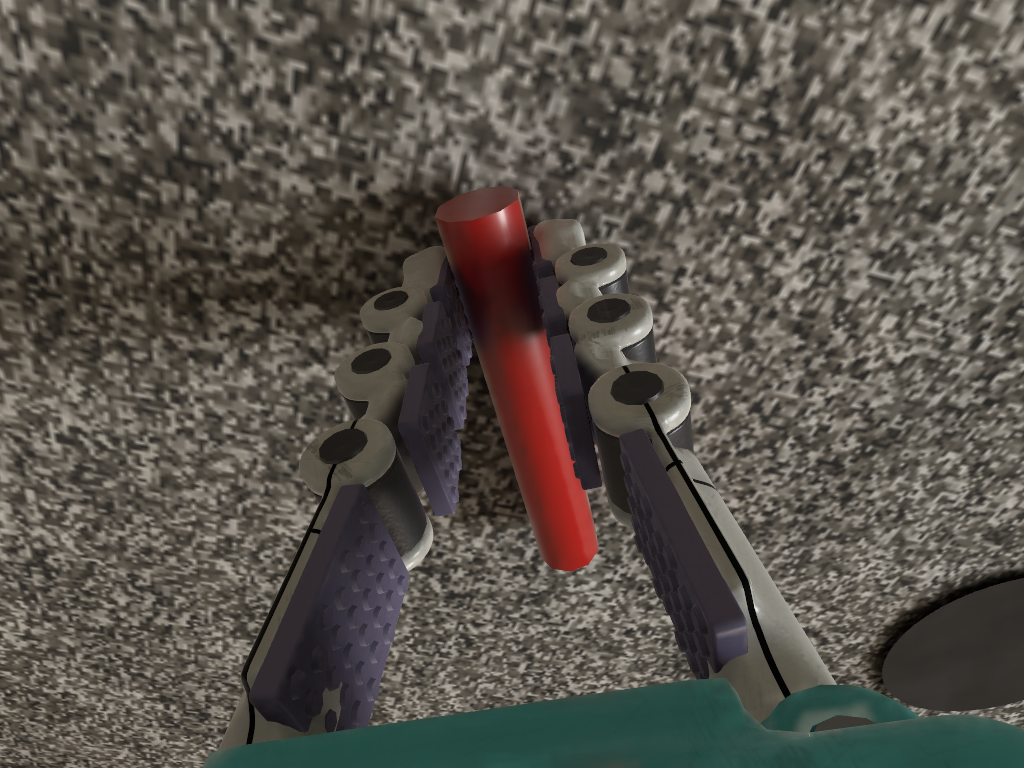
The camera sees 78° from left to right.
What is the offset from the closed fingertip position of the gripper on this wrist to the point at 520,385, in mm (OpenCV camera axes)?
(5, 18, 12)

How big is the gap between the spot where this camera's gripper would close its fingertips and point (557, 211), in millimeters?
31

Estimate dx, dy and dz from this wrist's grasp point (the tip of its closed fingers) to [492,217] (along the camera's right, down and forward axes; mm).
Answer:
(-2, -18, -13)

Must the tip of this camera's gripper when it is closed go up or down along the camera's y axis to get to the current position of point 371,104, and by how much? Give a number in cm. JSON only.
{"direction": "up", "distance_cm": 4.6}

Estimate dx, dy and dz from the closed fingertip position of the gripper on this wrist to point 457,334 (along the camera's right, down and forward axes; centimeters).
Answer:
(-1.0, 0.6, -0.2)

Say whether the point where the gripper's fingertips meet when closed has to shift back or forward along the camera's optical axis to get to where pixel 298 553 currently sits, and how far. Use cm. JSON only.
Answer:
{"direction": "back", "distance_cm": 6.6}

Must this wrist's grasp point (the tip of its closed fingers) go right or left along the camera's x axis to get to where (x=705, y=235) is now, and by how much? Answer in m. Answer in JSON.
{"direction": "right", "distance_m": 0.053}

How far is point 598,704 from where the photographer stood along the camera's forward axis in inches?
1.91

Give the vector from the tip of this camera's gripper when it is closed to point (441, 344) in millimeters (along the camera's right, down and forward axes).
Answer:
(-11, 10, -25)

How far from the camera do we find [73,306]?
6.70 inches

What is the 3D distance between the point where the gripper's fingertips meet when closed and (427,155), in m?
0.041

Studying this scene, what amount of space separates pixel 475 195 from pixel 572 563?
4.63 inches

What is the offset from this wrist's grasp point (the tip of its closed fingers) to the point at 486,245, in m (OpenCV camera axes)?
(-0.003, -0.013, -0.010)

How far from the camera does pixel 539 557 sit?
23.3 cm

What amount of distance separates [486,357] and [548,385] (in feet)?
0.059

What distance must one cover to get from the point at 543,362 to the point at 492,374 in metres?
0.013

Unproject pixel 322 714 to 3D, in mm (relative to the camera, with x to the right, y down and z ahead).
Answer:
(-22, 39, 74)

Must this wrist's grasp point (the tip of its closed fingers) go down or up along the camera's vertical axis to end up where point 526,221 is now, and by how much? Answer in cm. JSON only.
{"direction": "up", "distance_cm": 2.3}

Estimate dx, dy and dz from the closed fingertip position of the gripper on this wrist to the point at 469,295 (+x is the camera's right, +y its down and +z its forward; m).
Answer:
(-0.007, -0.003, -0.001)

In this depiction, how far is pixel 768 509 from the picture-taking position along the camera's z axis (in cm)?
22.2
